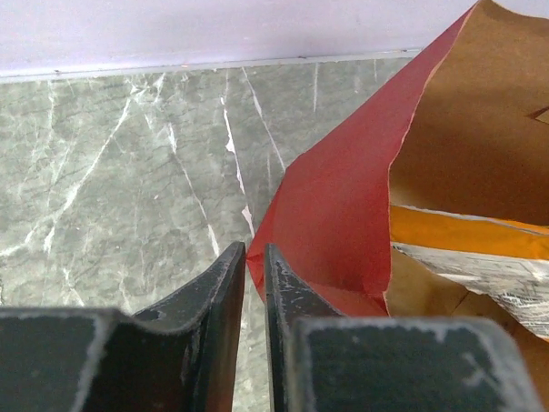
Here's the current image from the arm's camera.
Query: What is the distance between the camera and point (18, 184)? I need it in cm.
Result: roughly 30.7 cm
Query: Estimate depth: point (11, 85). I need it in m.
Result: roughly 0.323 m
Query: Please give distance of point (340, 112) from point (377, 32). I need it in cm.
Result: roughly 10.7 cm
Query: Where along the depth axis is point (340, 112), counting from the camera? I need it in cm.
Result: roughly 41.7 cm
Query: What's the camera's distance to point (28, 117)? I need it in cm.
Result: roughly 32.1 cm
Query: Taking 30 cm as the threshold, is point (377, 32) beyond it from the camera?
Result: yes
